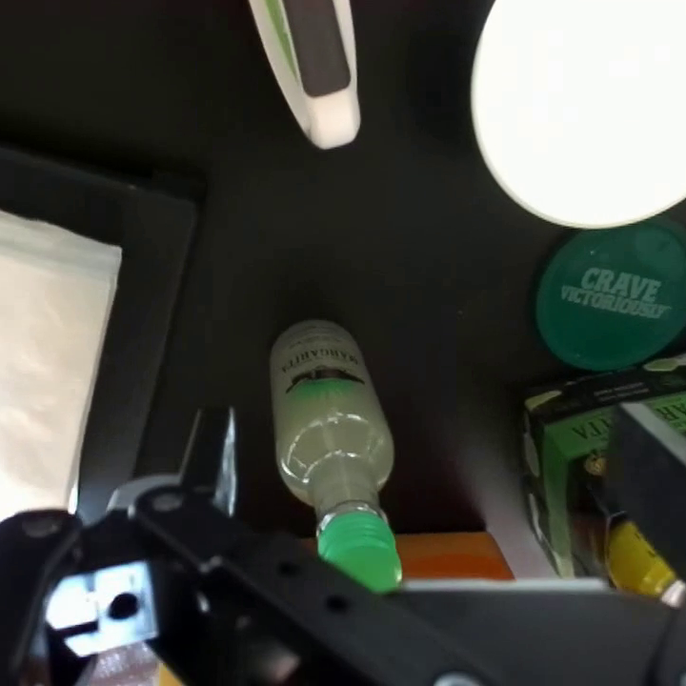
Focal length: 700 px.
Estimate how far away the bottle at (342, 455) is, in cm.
27.8
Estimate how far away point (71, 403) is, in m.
0.279
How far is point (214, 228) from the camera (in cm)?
33.7
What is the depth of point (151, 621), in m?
0.116
